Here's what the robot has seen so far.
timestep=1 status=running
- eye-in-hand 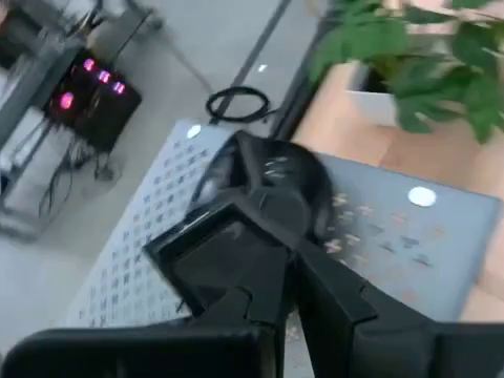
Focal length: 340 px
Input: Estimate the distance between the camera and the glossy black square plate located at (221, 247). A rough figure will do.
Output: The distance between the lens and the glossy black square plate located at (221, 247) is 0.16 m.
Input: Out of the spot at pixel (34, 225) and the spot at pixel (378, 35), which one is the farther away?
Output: Given the spot at pixel (34, 225) and the spot at pixel (378, 35), the farther one from the lens is the spot at pixel (34, 225).
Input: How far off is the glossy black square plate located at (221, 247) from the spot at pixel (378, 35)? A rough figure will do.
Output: As the crow flies, the spot at pixel (378, 35) to the glossy black square plate located at (221, 247) is 0.20 m.
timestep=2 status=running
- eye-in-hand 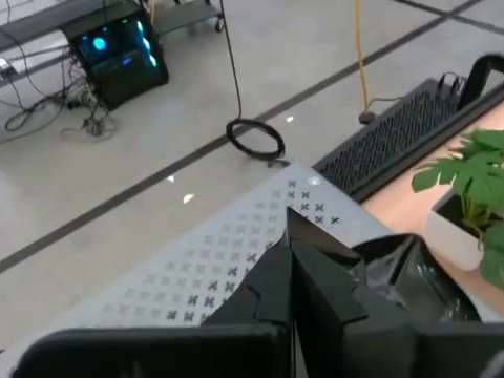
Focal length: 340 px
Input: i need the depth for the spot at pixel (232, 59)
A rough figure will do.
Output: The spot at pixel (232, 59) sits 2.34 m from the camera.
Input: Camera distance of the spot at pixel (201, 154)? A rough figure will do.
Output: The camera sees the spot at pixel (201, 154) at a depth of 1.80 m.
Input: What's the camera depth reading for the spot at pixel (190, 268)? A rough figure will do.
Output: The spot at pixel (190, 268) lies at roughly 0.24 m from the camera.
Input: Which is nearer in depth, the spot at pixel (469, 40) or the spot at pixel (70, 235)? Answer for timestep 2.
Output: Between the spot at pixel (469, 40) and the spot at pixel (70, 235), the one closer to the camera is the spot at pixel (70, 235).
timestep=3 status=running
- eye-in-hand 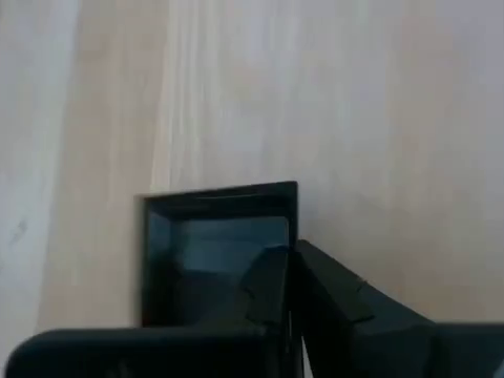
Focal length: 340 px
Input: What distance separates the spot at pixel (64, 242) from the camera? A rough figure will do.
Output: The spot at pixel (64, 242) appears at a camera distance of 0.15 m.
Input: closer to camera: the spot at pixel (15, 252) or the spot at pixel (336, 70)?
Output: Of the spot at pixel (15, 252) and the spot at pixel (336, 70), the one in front from the camera's view is the spot at pixel (336, 70).
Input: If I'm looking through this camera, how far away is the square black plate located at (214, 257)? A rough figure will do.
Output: In this image, the depth of the square black plate located at (214, 257) is roughly 0.13 m.
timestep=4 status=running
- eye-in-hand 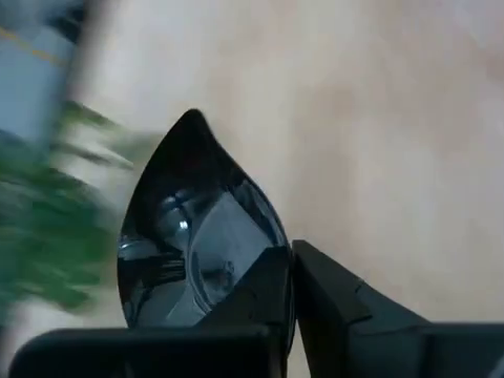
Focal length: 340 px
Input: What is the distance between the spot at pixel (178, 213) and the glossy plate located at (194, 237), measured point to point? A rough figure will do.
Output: The distance separating the spot at pixel (178, 213) and the glossy plate located at (194, 237) is roughly 0.01 m.
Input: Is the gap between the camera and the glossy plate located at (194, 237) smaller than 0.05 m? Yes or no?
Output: No
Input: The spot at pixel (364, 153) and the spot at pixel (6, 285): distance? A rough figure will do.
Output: The spot at pixel (364, 153) and the spot at pixel (6, 285) are 0.23 m apart.
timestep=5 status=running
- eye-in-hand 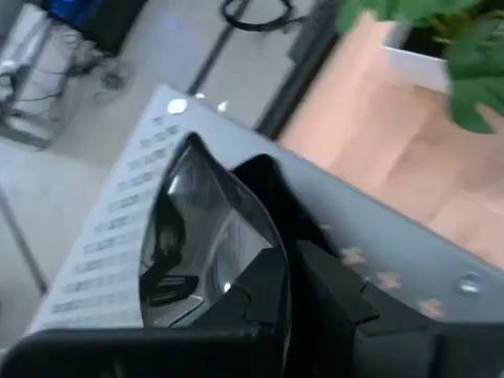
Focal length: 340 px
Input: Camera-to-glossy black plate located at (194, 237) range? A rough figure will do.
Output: The range from the camera to the glossy black plate located at (194, 237) is 0.14 m.
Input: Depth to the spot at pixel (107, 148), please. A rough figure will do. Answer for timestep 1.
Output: The spot at pixel (107, 148) is at a depth of 2.28 m.
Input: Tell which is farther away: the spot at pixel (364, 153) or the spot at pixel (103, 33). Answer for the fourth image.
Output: Of the spot at pixel (364, 153) and the spot at pixel (103, 33), the one with the larger depth is the spot at pixel (103, 33).
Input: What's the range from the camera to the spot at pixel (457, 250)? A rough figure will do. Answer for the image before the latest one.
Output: The spot at pixel (457, 250) has a depth from the camera of 0.17 m.
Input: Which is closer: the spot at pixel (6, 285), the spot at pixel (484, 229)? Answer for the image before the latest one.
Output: Looking at the spot at pixel (6, 285) and the spot at pixel (484, 229), the camera sits closer to the spot at pixel (484, 229).
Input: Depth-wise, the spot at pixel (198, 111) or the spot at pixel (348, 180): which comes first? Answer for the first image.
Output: From the camera's viewpoint, the closer of the spot at pixel (198, 111) and the spot at pixel (348, 180) is the spot at pixel (348, 180).
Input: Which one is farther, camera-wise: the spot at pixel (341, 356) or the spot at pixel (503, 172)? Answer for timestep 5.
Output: Comparing how far the spot at pixel (341, 356) and the spot at pixel (503, 172) are from the camera, the farther is the spot at pixel (503, 172).
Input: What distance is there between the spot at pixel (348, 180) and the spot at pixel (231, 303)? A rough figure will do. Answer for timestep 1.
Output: The 3D distance between the spot at pixel (348, 180) and the spot at pixel (231, 303) comes to 0.14 m.
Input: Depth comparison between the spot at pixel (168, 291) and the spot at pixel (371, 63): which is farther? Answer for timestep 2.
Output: Of the two, the spot at pixel (168, 291) and the spot at pixel (371, 63), the farther is the spot at pixel (371, 63).
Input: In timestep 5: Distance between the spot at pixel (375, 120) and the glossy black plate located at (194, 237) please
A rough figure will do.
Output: Measured point to point, the spot at pixel (375, 120) and the glossy black plate located at (194, 237) are 0.23 m apart.
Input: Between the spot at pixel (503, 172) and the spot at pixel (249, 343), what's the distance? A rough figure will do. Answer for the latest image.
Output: Between the spot at pixel (503, 172) and the spot at pixel (249, 343), the distance is 0.28 m.
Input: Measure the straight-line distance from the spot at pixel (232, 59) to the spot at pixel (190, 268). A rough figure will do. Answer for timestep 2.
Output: Going straight from the spot at pixel (232, 59) to the spot at pixel (190, 268) covers 2.31 m.
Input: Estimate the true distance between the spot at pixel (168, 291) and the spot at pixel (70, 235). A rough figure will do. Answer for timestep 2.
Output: The 3D distance between the spot at pixel (168, 291) and the spot at pixel (70, 235) comes to 1.57 m.
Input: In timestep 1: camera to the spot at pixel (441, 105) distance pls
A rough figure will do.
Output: As far as I can tell, the spot at pixel (441, 105) is 0.24 m from the camera.
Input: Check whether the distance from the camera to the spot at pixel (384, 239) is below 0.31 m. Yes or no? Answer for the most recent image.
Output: Yes
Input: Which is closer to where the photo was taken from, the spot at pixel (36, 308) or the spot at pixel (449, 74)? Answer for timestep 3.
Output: Of the spot at pixel (36, 308) and the spot at pixel (449, 74), the one in front from the camera's view is the spot at pixel (449, 74).
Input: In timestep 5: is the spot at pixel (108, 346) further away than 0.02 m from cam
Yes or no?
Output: Yes
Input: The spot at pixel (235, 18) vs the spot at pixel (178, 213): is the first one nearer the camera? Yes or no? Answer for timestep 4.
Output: No
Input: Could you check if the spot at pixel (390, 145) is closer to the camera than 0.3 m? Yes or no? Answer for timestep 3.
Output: Yes
